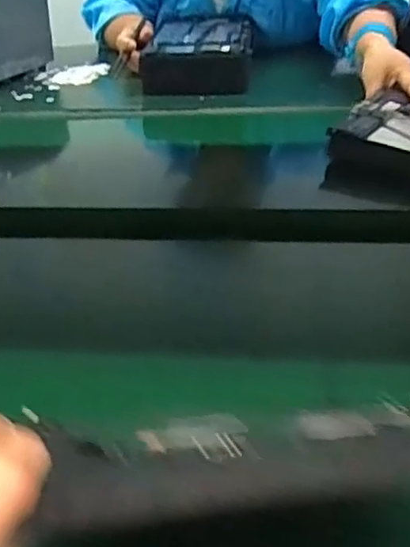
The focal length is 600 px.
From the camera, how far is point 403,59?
82.3cm

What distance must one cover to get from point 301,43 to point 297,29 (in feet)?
0.261

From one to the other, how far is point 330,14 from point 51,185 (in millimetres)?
572

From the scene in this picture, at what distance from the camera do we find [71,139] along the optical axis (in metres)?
1.195

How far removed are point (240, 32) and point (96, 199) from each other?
0.433 m

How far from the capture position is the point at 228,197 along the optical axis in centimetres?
126.1

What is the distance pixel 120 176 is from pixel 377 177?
654mm

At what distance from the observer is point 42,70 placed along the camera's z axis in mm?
1103

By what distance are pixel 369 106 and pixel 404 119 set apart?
4.7 cm

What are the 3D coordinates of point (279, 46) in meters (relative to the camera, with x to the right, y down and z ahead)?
(0.129, -0.395, 1.180)

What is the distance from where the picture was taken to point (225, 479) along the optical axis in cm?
17.0

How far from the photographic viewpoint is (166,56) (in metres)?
0.954

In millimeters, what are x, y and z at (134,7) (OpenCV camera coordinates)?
(-130, -460, 1159)

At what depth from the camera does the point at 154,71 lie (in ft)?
3.154

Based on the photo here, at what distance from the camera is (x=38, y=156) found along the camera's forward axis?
1.159 metres

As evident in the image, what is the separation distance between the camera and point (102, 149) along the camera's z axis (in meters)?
1.238

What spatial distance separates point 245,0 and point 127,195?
1.370 ft

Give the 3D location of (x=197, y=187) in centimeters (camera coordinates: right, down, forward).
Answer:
(-2.0, -16.9, 129.6)
